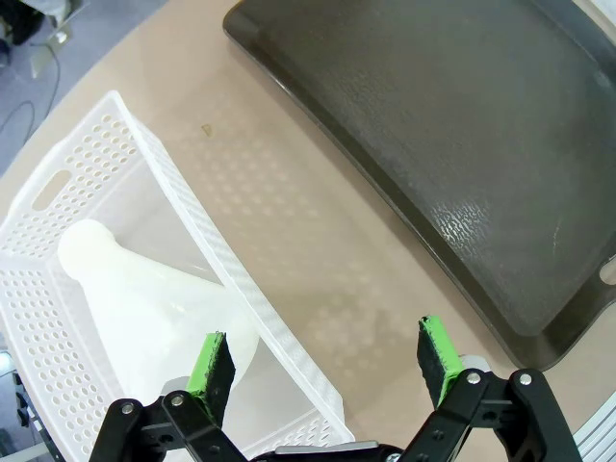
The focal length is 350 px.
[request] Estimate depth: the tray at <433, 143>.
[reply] 24.5 centimeters.
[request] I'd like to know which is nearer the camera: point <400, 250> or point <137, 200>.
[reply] Point <400, 250>.
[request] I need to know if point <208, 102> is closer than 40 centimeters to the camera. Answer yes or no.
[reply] Yes.
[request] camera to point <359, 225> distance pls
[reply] 25.0 centimeters.
